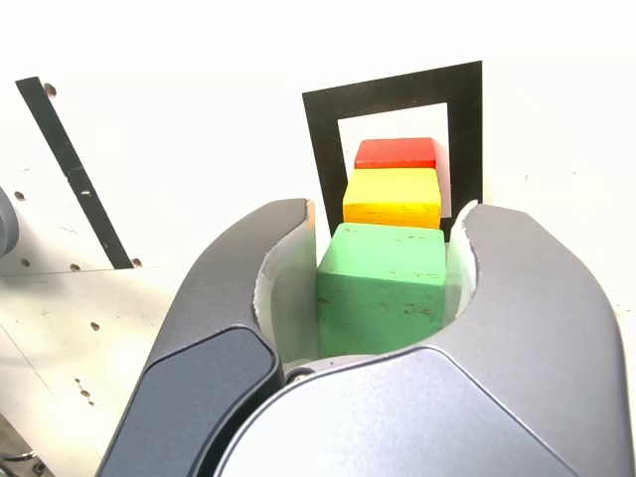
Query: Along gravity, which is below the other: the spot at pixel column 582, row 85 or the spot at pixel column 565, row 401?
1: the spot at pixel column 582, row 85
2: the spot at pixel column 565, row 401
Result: 1
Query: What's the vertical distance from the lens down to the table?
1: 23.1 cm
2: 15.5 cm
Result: 1
